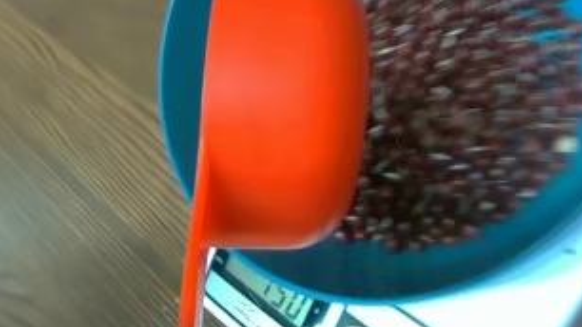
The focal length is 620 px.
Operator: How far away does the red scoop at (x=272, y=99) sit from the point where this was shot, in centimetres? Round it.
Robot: 11 cm
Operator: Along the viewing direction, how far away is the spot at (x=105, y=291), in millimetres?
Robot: 377 mm
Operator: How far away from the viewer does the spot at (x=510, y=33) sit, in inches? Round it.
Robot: 9 in
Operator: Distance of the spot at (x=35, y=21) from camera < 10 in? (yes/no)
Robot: no
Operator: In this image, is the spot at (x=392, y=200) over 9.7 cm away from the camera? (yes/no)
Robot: yes
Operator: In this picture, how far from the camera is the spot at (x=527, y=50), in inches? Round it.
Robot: 9 in
